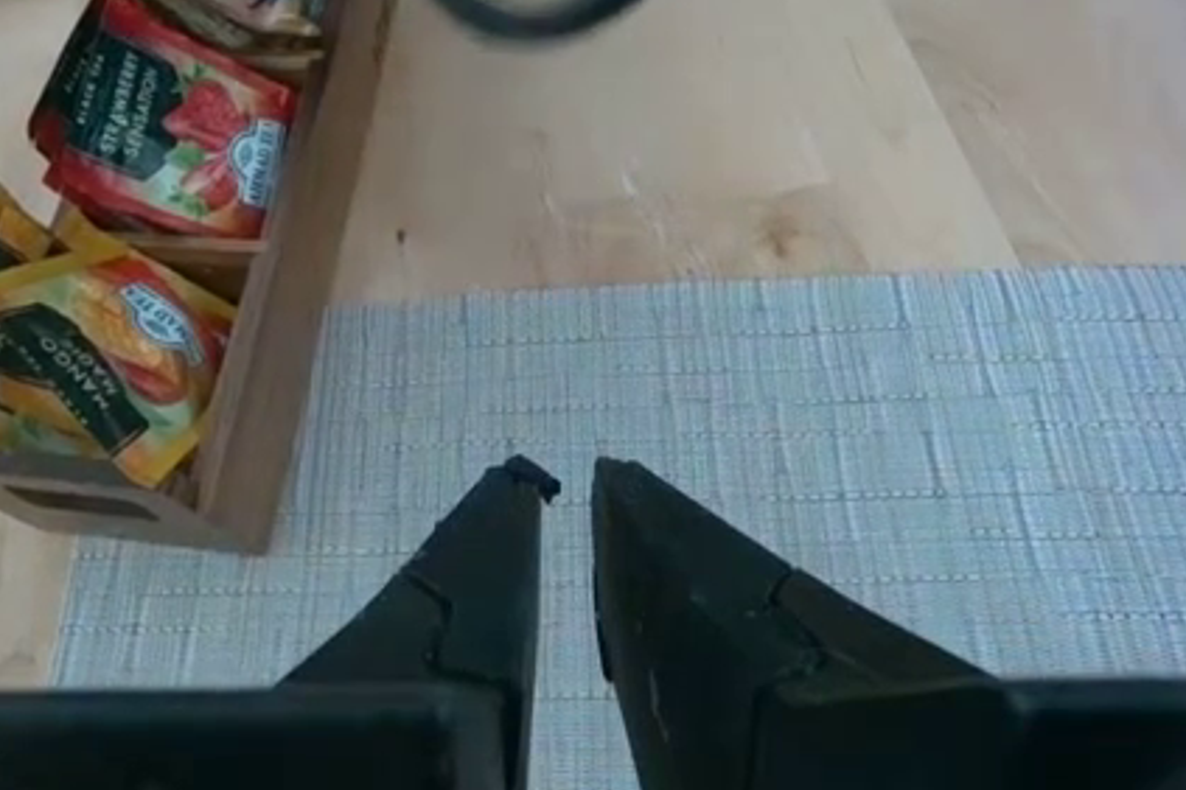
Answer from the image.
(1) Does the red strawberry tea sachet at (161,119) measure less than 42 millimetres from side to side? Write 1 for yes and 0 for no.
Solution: 0
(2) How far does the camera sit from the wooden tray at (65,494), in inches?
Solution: The range from the camera to the wooden tray at (65,494) is 9 inches.
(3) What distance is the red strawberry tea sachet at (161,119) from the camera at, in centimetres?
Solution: Seen from the camera, the red strawberry tea sachet at (161,119) lies at a depth of 28 centimetres.
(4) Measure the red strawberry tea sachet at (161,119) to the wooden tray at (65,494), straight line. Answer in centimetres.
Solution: Measured in 3D, the distance from the red strawberry tea sachet at (161,119) to the wooden tray at (65,494) is 12 centimetres.
